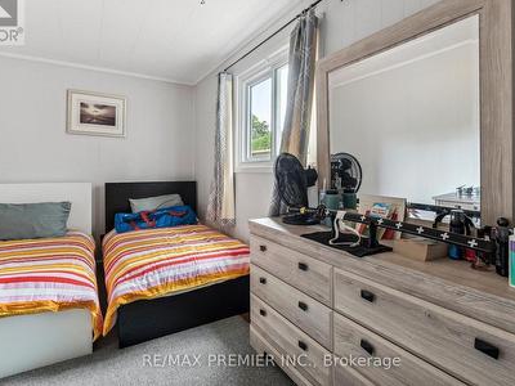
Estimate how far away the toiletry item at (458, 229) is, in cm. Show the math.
Opposite edges: (457, 210), (456, 259)
Physical size ~ 18.3 cm
Size in pixels = sqrt((457 - 456)**2 + (259 - 210)**2) = 49 px
Focal length ~ 290 px
Depth = focal length * physical size / size in pixels = 290 * 18.3 / 49 = 108.3 cm
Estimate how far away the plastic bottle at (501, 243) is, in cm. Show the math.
Opposite edges: (502, 217), (498, 274)
Physical size ~ 17.2 cm
Size in pixels = sqrt((502 - 498)**2 + (274 - 217)**2) = 57 px
Depth = focal length * physical size / size in pixels = 290 * 17.2 / 57 = 87.5 cm
